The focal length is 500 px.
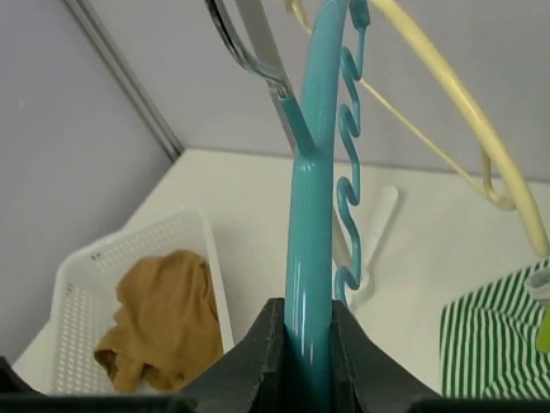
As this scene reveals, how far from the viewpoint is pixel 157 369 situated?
70.8 centimetres

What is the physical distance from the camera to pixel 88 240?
99.9 centimetres

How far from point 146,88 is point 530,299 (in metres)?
0.798

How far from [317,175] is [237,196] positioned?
2.683ft

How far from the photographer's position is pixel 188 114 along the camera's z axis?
102.6cm

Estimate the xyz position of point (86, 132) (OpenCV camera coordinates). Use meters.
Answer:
(-0.351, -0.137, 0.969)

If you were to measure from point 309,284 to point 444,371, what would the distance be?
527 millimetres

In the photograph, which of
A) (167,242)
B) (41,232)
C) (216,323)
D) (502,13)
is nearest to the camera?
(502,13)

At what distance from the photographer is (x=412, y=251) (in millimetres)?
716

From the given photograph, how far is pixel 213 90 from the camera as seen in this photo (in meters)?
0.930

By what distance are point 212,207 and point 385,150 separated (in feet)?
1.120

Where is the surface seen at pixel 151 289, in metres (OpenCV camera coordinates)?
(-0.182, 0.124, 0.744)

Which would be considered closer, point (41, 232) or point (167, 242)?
point (167, 242)

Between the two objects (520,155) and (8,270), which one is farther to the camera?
(8,270)

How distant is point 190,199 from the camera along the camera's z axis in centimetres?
99.5

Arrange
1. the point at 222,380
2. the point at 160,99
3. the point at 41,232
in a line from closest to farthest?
the point at 222,380
the point at 41,232
the point at 160,99

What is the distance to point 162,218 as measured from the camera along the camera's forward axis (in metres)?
0.811

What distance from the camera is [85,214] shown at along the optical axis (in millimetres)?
987

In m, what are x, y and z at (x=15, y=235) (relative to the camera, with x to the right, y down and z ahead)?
(-0.443, 0.051, 0.880)

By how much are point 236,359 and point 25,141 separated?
0.895m

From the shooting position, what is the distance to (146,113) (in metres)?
1.056

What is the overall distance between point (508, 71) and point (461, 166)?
0.626 feet

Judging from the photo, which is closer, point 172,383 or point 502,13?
point 502,13
